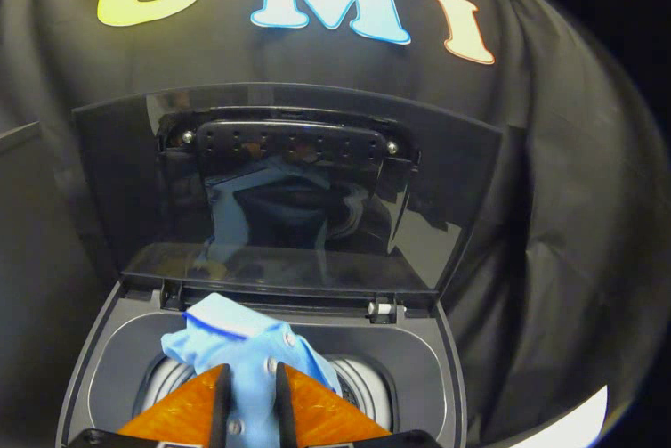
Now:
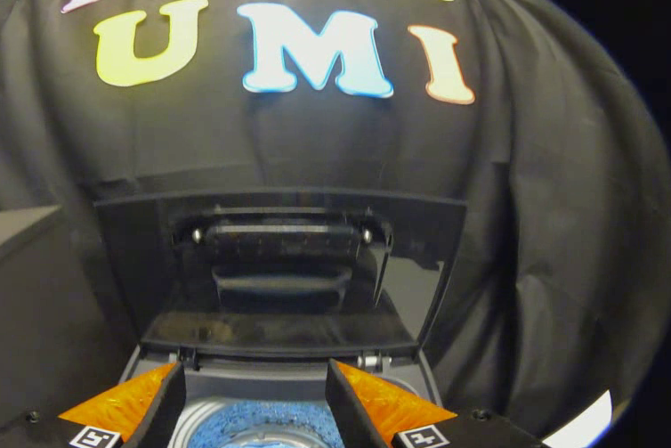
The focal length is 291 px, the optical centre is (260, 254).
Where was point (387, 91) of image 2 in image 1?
[404, 39]
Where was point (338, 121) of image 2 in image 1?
[351, 61]
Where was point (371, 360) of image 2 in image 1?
[384, 307]
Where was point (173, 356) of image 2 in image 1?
[157, 293]
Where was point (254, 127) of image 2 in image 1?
[261, 60]
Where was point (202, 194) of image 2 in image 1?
[197, 87]
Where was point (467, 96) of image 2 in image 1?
[487, 58]
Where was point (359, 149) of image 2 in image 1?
[373, 91]
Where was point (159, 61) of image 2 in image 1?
[163, 2]
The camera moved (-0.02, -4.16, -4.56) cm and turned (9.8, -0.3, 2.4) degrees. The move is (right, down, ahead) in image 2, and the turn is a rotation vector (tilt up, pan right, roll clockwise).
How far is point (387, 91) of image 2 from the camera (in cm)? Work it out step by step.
Same point in image 1: (404, 39)
Lens distortion: too large to triangulate
Depth ≈ 52.5 cm
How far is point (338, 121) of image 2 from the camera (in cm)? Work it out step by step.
Same point in image 1: (351, 61)
Lens distortion: too large to triangulate
Depth ≈ 56.6 cm
